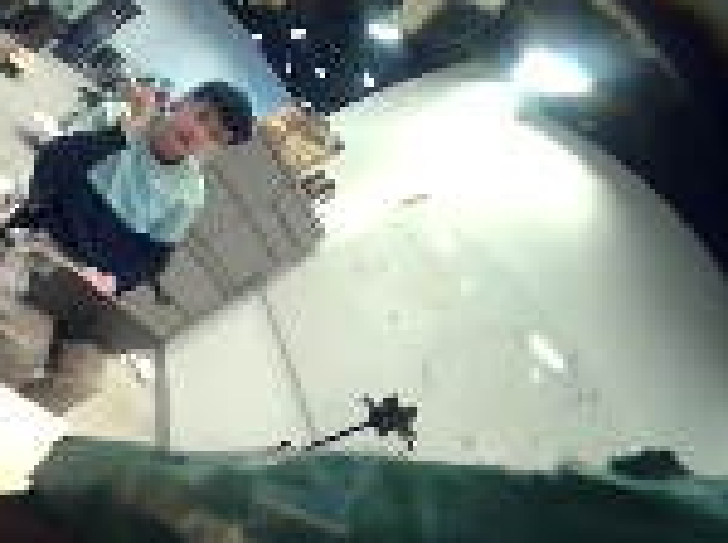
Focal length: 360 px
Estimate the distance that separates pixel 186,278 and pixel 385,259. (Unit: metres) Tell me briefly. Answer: The distance is about 1.19 m.
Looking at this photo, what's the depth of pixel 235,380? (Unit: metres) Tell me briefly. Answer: Close to 1.88 m.
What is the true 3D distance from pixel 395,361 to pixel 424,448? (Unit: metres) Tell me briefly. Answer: Looks like 0.44 m.
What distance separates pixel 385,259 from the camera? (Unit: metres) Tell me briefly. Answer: 2.32 m from the camera.
